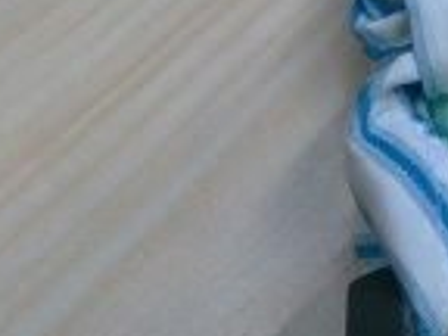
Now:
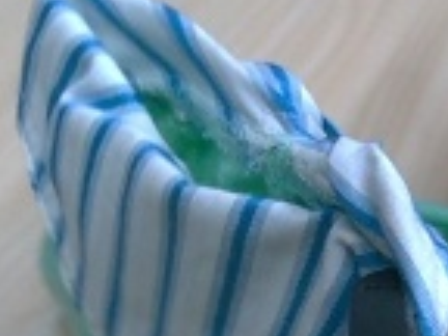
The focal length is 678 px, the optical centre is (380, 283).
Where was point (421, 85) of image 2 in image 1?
out of view
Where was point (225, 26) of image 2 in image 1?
out of view
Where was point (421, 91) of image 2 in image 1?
out of view
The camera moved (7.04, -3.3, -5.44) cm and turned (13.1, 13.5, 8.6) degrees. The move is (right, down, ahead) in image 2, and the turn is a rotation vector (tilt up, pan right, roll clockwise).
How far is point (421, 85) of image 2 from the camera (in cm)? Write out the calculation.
In image 1: out of view, so can't triangulate
Depth by eye ≈ 31.5 cm
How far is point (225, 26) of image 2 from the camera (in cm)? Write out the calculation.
In image 1: out of view, so can't triangulate
Depth by eye ≈ 31.3 cm
